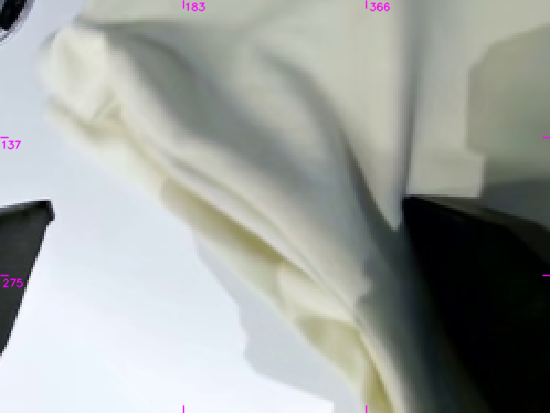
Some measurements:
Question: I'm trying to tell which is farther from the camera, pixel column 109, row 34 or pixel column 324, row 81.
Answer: pixel column 109, row 34

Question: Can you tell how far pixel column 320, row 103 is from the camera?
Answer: roughly 10.0 cm

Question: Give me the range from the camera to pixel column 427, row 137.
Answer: roughly 8.8 cm

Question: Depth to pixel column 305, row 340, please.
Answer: roughly 9.3 cm

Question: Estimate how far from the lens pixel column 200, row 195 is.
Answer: roughly 10.8 cm

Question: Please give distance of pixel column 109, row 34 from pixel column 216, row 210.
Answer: roughly 8.5 cm

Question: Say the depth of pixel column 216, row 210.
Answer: roughly 10.6 cm

